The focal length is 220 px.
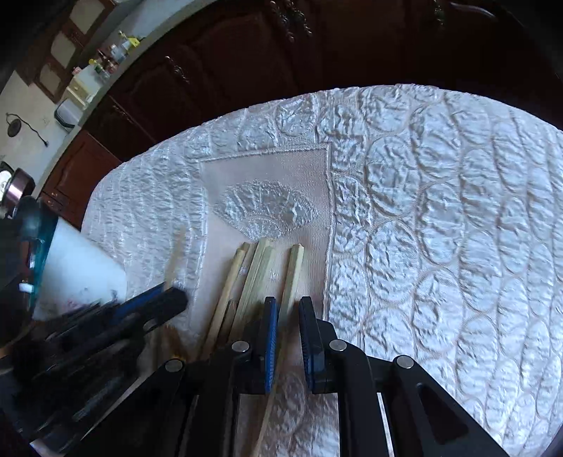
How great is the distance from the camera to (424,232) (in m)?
0.100

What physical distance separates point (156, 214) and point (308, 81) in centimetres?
63.8

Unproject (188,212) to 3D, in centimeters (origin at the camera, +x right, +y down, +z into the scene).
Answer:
(-8.1, -3.3, 17.2)

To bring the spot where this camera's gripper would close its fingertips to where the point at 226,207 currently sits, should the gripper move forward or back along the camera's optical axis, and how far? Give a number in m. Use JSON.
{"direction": "forward", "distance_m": 0.027}

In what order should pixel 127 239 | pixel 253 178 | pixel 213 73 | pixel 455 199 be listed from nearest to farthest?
1. pixel 455 199
2. pixel 253 178
3. pixel 127 239
4. pixel 213 73

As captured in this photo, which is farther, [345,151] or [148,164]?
[148,164]

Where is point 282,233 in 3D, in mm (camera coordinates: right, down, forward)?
(0, -11, 138)

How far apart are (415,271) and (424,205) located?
0.120 ft

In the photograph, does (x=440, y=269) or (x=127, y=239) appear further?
(x=127, y=239)

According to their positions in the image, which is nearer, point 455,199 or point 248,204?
point 455,199

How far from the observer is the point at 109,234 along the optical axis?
236 mm

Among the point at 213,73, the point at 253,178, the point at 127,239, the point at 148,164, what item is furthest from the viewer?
the point at 213,73

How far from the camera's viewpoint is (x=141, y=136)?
803 millimetres

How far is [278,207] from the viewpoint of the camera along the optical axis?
13.8 centimetres

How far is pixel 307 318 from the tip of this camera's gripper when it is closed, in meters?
0.033

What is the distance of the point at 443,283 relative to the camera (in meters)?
0.093

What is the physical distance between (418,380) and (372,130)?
122mm

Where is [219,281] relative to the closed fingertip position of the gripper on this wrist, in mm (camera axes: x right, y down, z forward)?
(-46, -15, 20)

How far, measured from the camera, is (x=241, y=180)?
0.476 ft

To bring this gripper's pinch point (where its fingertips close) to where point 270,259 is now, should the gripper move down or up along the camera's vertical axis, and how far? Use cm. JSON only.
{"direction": "up", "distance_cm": 3.1}

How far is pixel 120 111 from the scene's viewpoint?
62.7cm

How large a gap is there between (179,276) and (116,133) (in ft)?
3.795

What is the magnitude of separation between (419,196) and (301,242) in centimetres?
7.5

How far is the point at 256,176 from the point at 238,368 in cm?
11.5

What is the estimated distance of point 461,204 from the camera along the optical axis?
88 millimetres

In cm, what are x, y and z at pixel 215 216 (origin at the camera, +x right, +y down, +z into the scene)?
(-5.2, -2.6, 16.1)

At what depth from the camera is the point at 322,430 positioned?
8.8 centimetres
